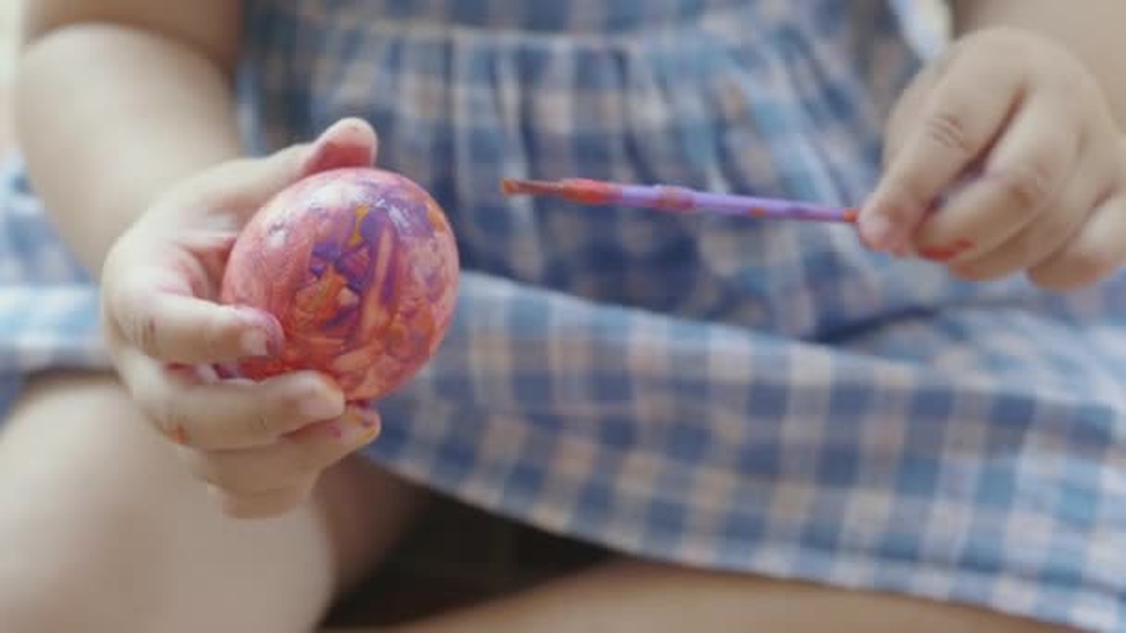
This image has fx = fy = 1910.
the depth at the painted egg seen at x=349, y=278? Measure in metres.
0.367 m
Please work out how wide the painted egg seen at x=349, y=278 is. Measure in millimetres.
44 mm
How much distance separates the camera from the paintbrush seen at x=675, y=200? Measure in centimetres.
39.3 cm
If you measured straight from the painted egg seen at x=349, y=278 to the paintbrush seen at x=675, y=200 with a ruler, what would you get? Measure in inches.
2.8 in
